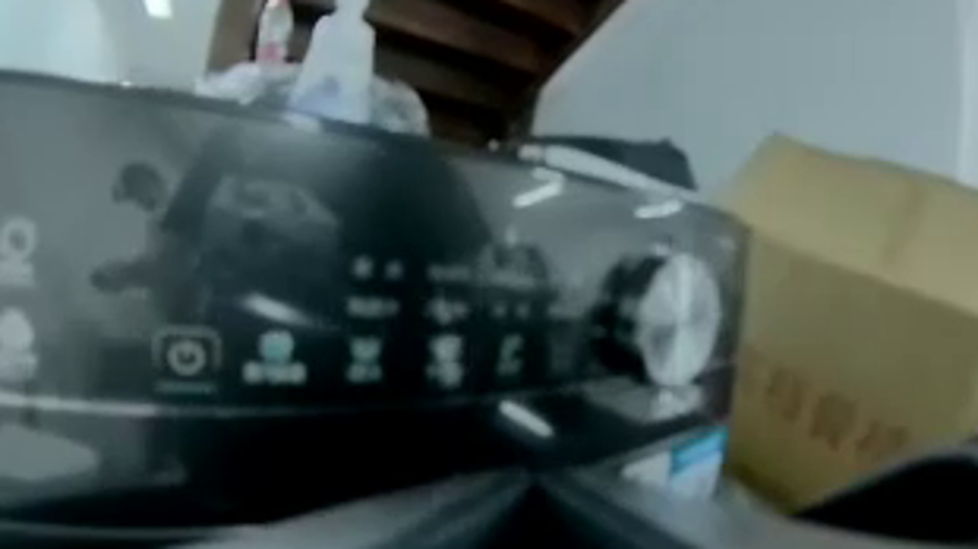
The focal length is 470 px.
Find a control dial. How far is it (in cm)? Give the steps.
Position in the image: (664, 301)
Edge pixels: (662, 253), (662, 383)
Size in pixels = 383 - 253 = 130 px
Actual size ≈ 6.1 cm
Depth = focal length × actual size / size in pixels = 470 × 6.1 / 130 = 22.1 cm
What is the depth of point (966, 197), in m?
0.587
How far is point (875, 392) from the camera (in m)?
0.567
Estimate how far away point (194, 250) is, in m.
0.117
